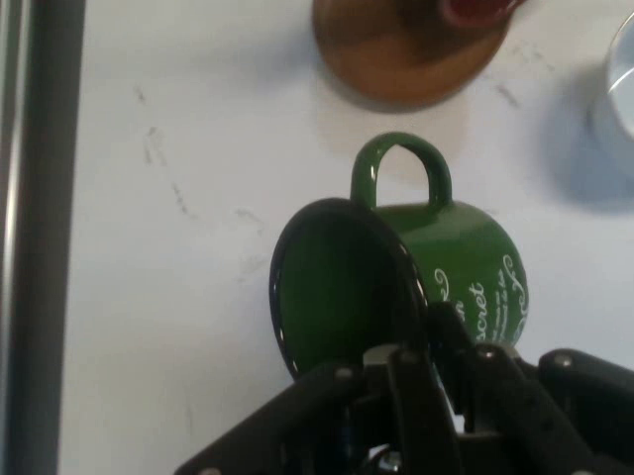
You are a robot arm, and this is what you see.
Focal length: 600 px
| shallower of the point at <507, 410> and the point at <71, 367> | point at <507, 410> |
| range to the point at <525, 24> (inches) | 16.3 |
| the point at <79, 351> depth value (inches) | 19.7 |
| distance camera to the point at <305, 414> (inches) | 4.7 |
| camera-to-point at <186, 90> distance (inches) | 19.2 |
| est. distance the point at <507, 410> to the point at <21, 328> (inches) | 19.8 |
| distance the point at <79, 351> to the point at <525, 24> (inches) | 16.8 |
